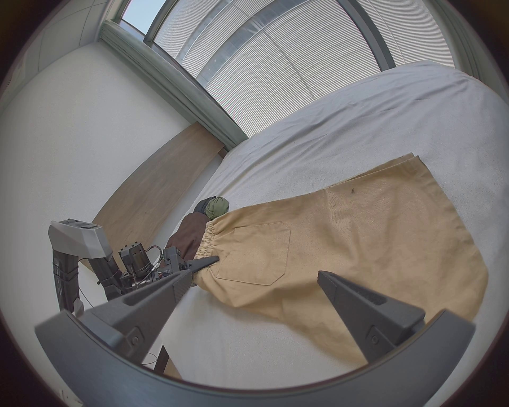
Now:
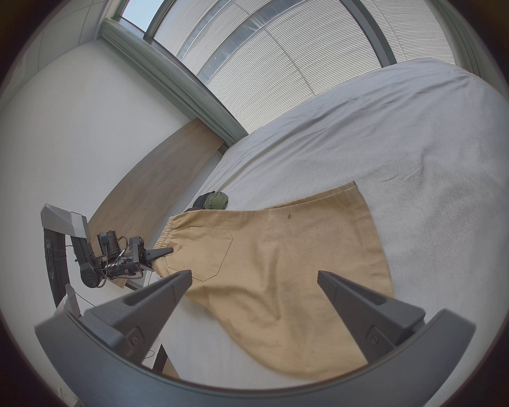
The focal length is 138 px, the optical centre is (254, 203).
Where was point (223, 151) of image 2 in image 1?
[223, 155]
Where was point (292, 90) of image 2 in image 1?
[292, 94]
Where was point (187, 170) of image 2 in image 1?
[187, 174]
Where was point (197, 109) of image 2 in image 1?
[197, 112]
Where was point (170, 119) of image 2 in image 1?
[170, 122]
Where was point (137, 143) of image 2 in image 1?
[137, 146]
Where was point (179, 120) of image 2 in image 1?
[179, 123]
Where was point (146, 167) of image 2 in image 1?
[146, 171]
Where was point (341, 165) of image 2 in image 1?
[340, 174]
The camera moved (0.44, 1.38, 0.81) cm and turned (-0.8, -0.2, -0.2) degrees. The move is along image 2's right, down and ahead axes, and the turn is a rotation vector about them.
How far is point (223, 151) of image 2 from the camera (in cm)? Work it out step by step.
In image 1: (223, 155)
Lens distortion: small
Without the rotation = (223, 155) rotated by (0.8, 0.2, 0.2) degrees = (224, 153)
Parallax in y = 153 - 151 = 2 px, too small to triangulate
Depth ≈ 138.4 cm
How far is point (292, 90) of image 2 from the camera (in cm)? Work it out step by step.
In image 1: (292, 94)
Lens distortion: too large to triangulate
Depth ≈ 89.9 cm
